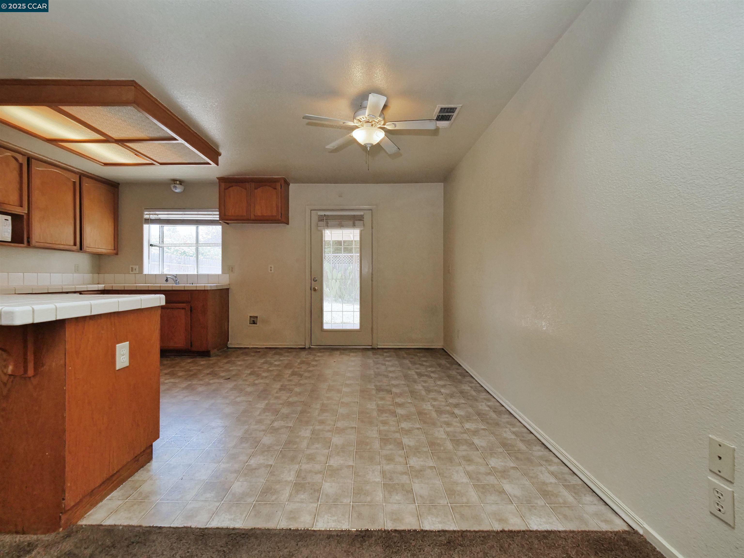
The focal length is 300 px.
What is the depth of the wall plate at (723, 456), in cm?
95.3
